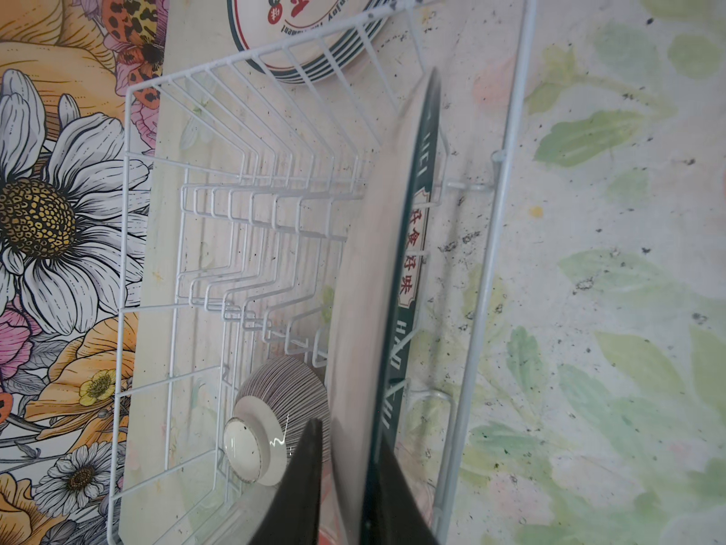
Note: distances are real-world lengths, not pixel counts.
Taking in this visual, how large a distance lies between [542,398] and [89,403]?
68.2 centimetres

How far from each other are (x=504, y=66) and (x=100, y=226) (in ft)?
1.852

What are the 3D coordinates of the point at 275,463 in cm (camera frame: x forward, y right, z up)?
(24.5, -7.1, -14.2)

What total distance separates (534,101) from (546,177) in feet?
0.157

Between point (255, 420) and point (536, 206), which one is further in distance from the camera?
point (255, 420)

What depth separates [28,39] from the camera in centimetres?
33.5

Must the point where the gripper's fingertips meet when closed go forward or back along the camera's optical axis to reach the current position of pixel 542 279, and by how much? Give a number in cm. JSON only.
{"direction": "forward", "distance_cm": 11.7}

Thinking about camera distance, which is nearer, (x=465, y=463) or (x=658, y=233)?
(x=658, y=233)

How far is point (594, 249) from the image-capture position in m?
0.198

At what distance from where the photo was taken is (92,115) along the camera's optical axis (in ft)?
1.328

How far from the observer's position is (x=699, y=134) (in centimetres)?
17.3

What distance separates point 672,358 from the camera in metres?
0.184

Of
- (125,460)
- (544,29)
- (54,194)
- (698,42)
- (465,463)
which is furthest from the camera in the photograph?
(125,460)

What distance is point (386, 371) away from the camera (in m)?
0.074

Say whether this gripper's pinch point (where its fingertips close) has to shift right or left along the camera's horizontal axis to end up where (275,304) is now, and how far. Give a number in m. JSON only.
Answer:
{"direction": "left", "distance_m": 0.092}

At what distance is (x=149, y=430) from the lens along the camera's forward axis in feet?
1.665

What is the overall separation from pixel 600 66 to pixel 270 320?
0.337 m

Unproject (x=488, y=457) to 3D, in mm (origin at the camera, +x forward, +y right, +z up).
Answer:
(236, 91, -127)

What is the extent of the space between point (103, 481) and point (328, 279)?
0.659 m

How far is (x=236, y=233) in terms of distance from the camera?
36.9 centimetres

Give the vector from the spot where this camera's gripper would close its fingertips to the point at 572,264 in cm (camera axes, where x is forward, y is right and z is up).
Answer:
(10.8, 14.0, 5.3)

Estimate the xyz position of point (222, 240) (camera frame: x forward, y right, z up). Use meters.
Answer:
(0.383, -0.183, 0.039)

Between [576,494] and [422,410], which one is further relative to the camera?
[422,410]

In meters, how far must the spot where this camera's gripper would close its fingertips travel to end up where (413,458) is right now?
0.202

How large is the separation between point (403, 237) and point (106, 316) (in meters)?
0.618

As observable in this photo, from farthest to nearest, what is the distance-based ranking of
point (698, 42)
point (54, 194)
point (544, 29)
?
point (54, 194) > point (544, 29) > point (698, 42)

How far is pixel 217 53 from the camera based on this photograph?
14.61 inches
